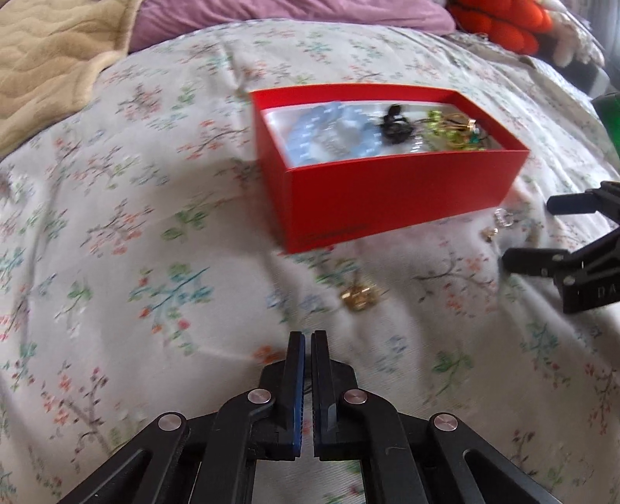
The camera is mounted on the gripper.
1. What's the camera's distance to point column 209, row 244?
15.5 cm
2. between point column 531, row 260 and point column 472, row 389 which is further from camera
point column 531, row 260
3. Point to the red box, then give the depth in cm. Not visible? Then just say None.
column 387, row 198, 14.9 cm
